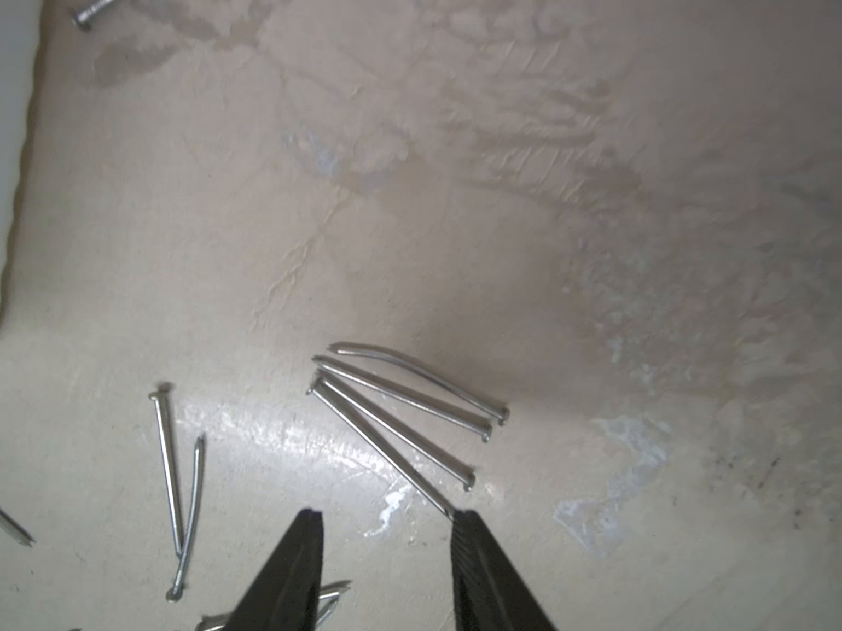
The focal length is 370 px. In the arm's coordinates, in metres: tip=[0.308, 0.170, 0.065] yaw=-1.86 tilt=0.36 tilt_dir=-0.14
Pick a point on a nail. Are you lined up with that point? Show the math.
Nail: at (417, 399)
Spot straight below the gripper: (397, 441)
Error right in the image ≈ 0.008 m
Error up in the image ≈ 0.017 m
Image right, in the arm's axes = (cos(yaw), sin(yaw)) = (cos(-1.86), sin(-1.86)) = (-0.285, -0.958)
Image up, in the arm's axes = (-sin(yaw), cos(yaw)) = (0.958, -0.285)
Move = error right × image right + error up × image up = 0.008 × (-0.285, -0.958) + 0.017 × (0.958, -0.285) = (0.014, -0.013) m
New position = tip + move = (0.308, 0.170) + (0.014, -0.013) = (0.322, 0.157) m
Distance to move = √(0.014² + (-0.013)²) = 0.019 m
Lined up (within 0.02 m)? 0.019 < 0.02, so yes
